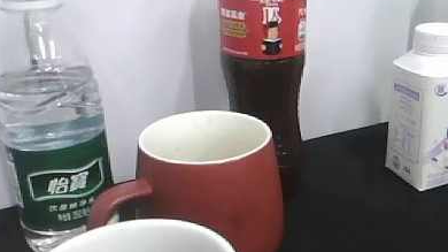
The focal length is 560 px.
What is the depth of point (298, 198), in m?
0.43
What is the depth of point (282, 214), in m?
0.35
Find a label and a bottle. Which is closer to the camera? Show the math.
Label: at (261, 23), depth ≈ 36.7 cm
Bottle: at (49, 114), depth ≈ 32.0 cm
Comparison: 32.0 < 36.7
Answer: bottle
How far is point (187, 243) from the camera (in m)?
0.24
